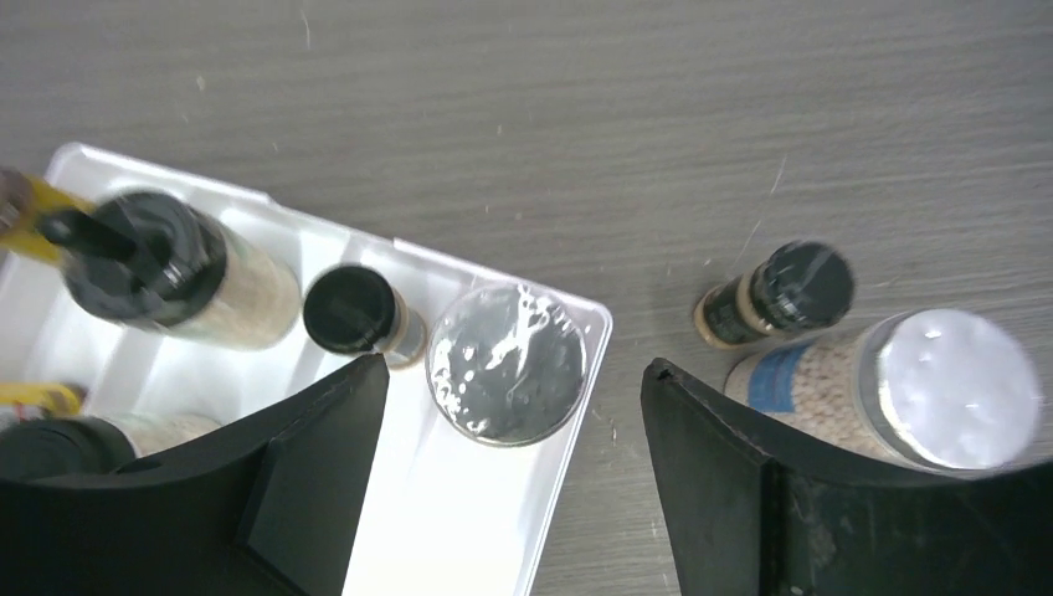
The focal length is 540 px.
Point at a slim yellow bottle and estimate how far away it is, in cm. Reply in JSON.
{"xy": [31, 198], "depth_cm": 25.3}
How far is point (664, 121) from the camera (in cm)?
36.9
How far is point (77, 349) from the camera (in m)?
0.339
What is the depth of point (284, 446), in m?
0.087
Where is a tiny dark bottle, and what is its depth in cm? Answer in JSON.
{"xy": [787, 298], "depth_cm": 23.6}
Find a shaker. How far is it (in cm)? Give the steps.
Pixel: (165, 273)
Endpoints: (154, 329), (183, 204)
Size in pixels = sqrt((183 - 154)^2 + (329 - 204)^2) = 128 px
Real size: about 5.8 cm
Depth = focal length * real size / size in pixels = 540 * 5.8 / 128 = 24.5 cm
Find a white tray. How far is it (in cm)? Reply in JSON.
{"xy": [462, 496], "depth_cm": 32.0}
